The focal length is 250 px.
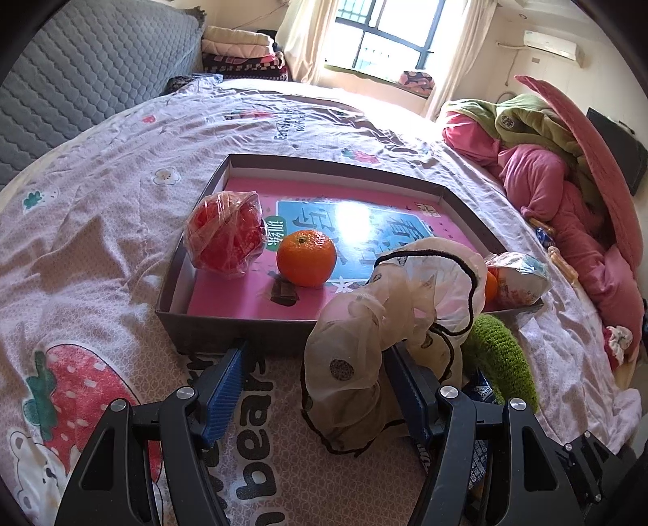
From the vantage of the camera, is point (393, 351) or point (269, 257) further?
point (269, 257)

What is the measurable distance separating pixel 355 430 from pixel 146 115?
26.48 inches

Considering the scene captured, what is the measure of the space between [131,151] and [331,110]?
0.54m

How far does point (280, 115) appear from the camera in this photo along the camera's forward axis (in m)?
0.48

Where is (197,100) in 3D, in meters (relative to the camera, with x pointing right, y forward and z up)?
(-0.345, 0.506, 0.497)

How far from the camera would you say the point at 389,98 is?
2.22 m

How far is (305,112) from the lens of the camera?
53.9 cm

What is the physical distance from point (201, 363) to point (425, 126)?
3.877 feet

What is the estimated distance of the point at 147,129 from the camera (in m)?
0.33

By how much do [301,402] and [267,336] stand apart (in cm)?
3.9

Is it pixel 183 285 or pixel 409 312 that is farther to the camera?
pixel 183 285

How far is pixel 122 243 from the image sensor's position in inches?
6.46

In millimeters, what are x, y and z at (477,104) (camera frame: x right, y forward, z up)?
(672, 715, 737)

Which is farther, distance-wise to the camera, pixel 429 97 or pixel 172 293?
pixel 429 97

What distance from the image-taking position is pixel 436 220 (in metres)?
0.29

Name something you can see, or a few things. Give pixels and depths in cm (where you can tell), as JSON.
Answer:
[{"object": "box", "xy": [210, 327], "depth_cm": 10.9}, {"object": "bed", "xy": [100, 227]}, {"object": "cream scrunchie", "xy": [388, 323], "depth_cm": 9.0}, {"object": "grey quilted headboard", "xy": [93, 76]}, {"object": "bright window", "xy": [388, 41]}]

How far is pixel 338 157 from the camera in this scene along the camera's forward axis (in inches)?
14.71

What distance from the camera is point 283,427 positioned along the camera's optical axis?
10.5 cm
